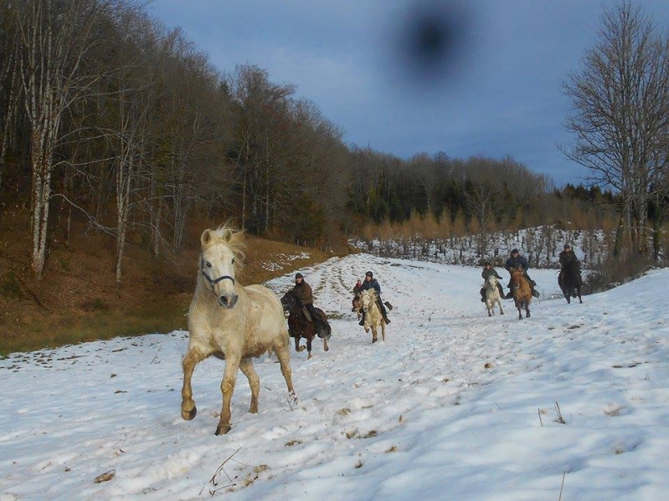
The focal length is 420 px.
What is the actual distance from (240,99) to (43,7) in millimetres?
31238

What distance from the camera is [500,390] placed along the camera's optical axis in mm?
5627

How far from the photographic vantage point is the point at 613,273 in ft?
78.9

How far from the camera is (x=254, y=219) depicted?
46.1 meters

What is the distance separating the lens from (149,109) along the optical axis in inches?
991

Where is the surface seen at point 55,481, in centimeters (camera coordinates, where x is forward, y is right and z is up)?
(422, -277, -229)

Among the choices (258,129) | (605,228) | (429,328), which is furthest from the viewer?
(605,228)

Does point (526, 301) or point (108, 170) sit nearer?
point (526, 301)

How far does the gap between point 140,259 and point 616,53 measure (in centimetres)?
3141

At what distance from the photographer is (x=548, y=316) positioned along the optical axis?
14.2 meters

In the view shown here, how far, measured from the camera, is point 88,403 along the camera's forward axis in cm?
852

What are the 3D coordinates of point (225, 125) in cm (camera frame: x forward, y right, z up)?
(3844, -986, 1129)

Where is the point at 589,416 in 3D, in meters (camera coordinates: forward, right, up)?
(4.17, 2.50, -1.63)

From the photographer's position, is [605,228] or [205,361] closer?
[205,361]

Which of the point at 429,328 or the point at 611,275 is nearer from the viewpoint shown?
the point at 429,328

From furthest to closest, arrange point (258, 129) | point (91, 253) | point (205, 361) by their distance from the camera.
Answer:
point (258, 129), point (91, 253), point (205, 361)

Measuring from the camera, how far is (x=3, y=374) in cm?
1172

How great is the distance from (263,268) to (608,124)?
982 inches

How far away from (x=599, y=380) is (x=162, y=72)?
27212 mm

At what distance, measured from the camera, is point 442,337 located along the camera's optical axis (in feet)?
43.7

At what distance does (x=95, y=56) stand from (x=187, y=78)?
7106mm

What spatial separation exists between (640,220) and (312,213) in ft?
108

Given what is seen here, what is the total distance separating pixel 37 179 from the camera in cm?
1889
